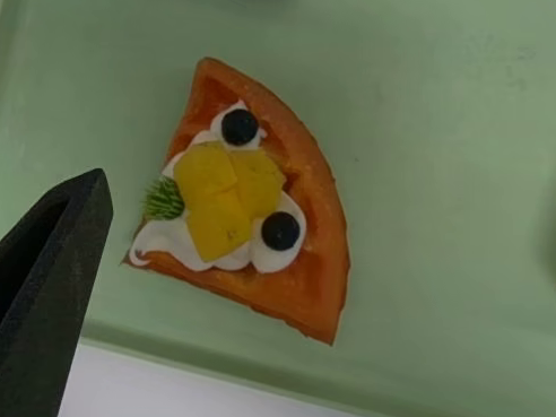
Q: Give me the depth of the green tray at column 454, row 96. A rough figure will do. Reply in plain English.
A: About 11 inches from the camera.
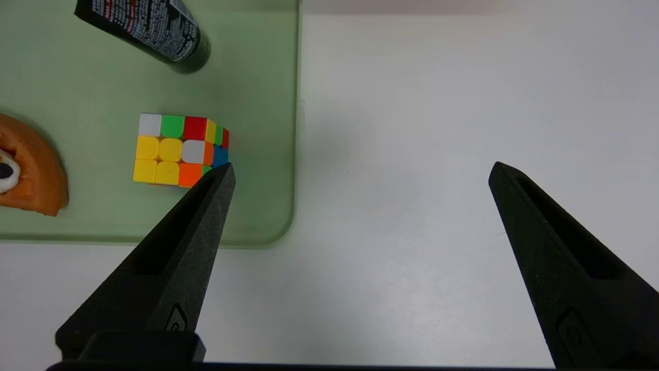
Q: Give me the depth of the cube at column 177, row 149. A rough figure will do. Reply in plain English.
A: About 10 inches from the camera.
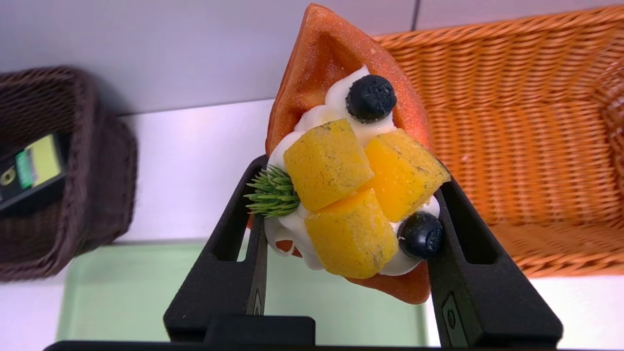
Q: Give me the depth of the dark basket at column 104, row 175. A rough figure will do. Reply in plain English.
A: About 13 inches from the camera.
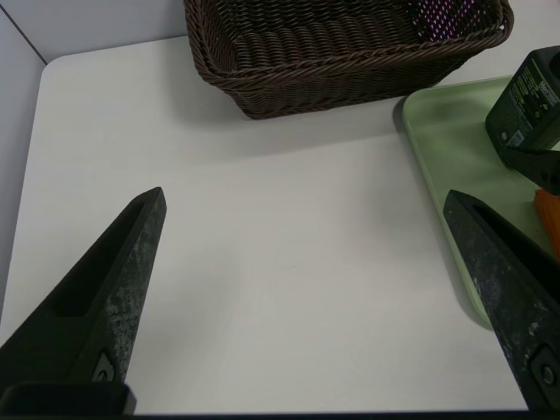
Q: Give me the depth of the point at column 263, row 148. A rough figure will do. Reply in plain English.
A: About 16 inches from the camera.
